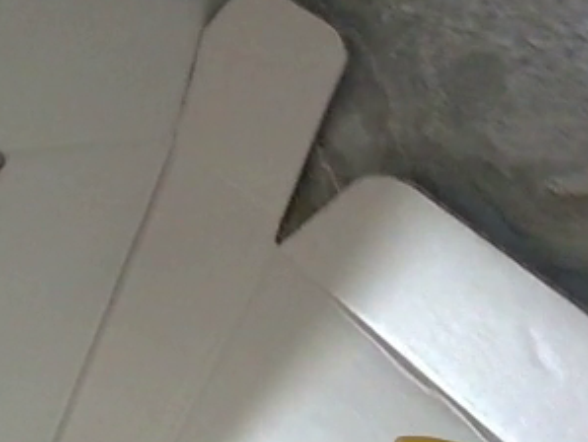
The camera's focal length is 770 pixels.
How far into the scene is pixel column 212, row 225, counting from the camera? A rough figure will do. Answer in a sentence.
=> The depth of pixel column 212, row 225 is 0.20 metres.
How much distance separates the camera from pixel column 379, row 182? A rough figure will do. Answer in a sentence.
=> Along the camera's viewing axis, pixel column 379, row 182 is 0.17 metres out.
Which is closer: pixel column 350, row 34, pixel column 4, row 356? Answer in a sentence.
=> Comparing pixel column 350, row 34 with pixel column 4, row 356, the nearer to the camera is pixel column 350, row 34.
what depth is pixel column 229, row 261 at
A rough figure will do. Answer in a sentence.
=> Pixel column 229, row 261 lies at roughly 0.20 metres from the camera.
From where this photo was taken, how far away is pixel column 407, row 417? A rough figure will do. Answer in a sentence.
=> Seen from the camera, pixel column 407, row 417 lies at a depth of 0.17 metres.
